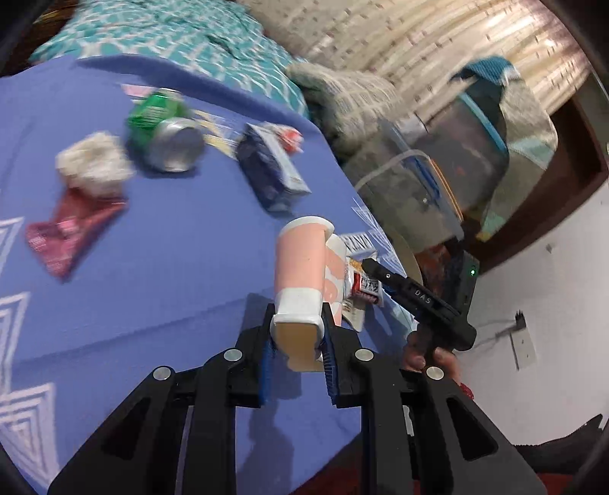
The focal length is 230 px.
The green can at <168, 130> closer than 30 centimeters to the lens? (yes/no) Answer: Yes.
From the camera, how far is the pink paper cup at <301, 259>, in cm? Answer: Approx. 11.5 centimeters.
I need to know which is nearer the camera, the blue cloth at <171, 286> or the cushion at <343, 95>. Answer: The blue cloth.
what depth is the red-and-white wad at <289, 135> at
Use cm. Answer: Approx. 33.5 centimeters.
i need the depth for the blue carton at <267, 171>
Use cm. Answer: Approx. 26.5 centimeters.
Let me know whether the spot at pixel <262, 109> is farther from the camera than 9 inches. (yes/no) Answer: Yes.
